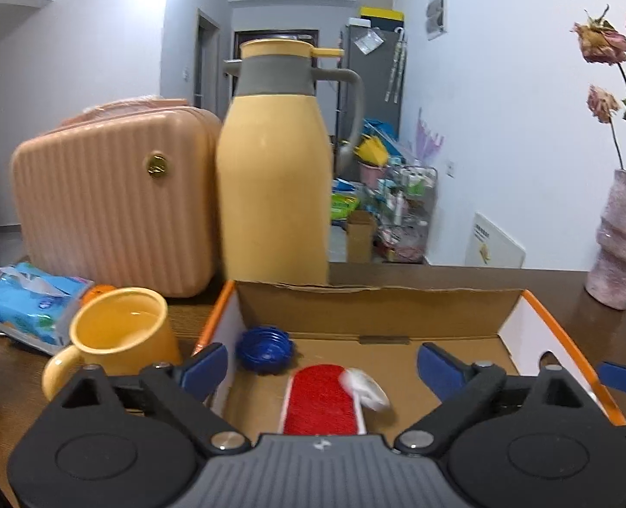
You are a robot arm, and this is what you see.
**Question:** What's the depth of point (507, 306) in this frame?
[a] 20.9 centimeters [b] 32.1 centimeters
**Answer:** b

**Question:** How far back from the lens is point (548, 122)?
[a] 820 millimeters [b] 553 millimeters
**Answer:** a

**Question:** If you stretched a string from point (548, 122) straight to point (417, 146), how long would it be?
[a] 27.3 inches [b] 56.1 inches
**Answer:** b

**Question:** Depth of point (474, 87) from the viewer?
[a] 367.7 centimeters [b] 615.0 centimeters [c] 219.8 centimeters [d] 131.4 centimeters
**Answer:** d

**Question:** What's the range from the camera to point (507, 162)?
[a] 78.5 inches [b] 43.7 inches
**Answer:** b

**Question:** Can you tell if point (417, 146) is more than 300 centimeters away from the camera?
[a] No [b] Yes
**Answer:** a

